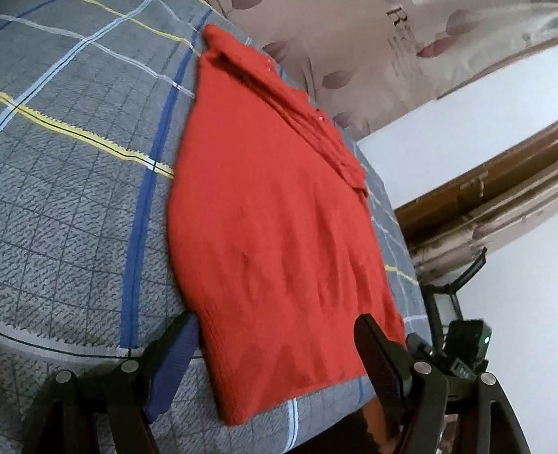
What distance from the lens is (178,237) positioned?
134 millimetres

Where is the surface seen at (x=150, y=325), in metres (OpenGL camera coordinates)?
(-0.061, -0.046, -0.102)

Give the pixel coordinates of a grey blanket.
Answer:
(50, 200)

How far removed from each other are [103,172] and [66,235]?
4.4 cm

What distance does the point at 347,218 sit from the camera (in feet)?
1.124

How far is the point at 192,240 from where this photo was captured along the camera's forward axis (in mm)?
139

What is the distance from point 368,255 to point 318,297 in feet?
0.532

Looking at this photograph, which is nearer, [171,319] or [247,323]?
[171,319]

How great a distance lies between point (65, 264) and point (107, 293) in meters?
0.024

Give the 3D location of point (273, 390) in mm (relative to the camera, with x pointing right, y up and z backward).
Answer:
(-3, -94, -125)

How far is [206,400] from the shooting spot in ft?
0.332

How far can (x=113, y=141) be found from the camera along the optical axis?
4.91 inches

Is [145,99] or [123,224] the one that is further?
[145,99]

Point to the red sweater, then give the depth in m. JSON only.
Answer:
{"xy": [275, 215], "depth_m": 0.213}

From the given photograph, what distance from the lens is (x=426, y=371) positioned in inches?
2.45

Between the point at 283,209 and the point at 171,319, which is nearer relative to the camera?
the point at 171,319

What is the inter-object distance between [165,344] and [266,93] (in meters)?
0.336

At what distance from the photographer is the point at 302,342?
0.528 ft

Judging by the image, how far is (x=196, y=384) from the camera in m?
0.102
